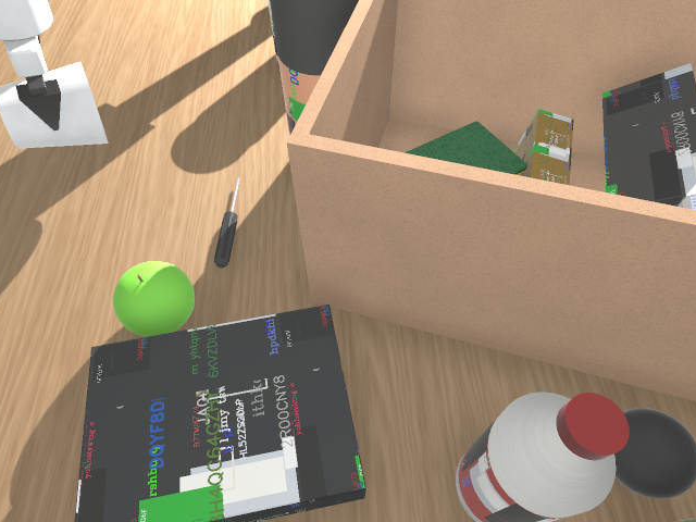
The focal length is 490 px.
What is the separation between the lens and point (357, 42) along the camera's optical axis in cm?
38.8

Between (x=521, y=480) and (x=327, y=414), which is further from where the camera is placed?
(x=327, y=414)

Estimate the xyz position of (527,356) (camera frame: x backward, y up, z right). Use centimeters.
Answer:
(-46.2, -9.0, 17.1)

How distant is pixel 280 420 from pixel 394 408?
0.115m

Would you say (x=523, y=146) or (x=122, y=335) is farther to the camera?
(x=523, y=146)

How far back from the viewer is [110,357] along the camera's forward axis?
407 millimetres

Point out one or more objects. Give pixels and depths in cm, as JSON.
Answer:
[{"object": "screwdriver", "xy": [226, 235], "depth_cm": 52.8}, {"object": "ball", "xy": [657, 456], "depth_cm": 35.7}, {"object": "bottle", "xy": [543, 459], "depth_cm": 26.3}, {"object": "cup", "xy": [72, 116], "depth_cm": 49.6}]

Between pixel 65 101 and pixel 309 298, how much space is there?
318 mm

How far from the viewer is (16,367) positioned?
0.466 metres

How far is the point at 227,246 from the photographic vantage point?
1.717 feet

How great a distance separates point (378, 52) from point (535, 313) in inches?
11.41

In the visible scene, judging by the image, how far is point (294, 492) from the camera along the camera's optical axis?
349 millimetres

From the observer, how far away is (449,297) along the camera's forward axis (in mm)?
416

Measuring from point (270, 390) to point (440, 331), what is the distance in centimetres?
17.7

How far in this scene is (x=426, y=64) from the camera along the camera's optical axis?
56.6 centimetres

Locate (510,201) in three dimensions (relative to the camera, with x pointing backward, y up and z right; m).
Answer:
(-0.302, 0.037, 0.101)

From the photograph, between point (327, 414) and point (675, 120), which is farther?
point (675, 120)

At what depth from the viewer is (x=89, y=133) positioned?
514mm
